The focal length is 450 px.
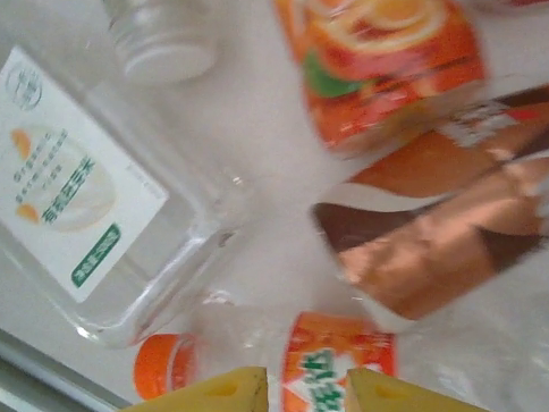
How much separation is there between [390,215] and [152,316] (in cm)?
10.6

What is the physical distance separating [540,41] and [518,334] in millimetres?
124

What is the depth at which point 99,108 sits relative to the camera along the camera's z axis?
0.573ft

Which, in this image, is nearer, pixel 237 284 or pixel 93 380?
pixel 237 284

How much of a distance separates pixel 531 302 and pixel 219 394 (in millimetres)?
162

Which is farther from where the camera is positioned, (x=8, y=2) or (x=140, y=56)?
(x=8, y=2)

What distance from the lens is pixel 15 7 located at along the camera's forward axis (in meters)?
0.239

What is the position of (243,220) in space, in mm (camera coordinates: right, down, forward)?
(-15, 7, 215)

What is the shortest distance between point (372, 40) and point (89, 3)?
158mm

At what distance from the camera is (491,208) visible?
0.134m

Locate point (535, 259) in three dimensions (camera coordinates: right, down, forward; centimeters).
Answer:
(11.2, 2.3, 18.2)

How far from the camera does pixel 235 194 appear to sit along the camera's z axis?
0.706 ft

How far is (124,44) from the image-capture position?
0.178 meters

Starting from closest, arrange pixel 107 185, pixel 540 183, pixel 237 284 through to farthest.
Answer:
pixel 540 183 → pixel 107 185 → pixel 237 284

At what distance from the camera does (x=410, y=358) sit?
0.157 m

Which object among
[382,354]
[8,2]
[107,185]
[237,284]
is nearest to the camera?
[382,354]

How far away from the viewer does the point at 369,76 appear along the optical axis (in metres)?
0.141

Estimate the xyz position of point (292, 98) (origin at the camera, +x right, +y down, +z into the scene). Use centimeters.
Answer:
(0.8, -4.9, 20.5)

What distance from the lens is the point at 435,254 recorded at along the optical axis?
137mm

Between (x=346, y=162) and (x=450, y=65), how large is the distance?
0.234 ft

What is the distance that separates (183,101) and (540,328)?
193 millimetres

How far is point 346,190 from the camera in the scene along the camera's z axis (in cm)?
15.6

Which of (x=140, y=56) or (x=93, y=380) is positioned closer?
(x=140, y=56)
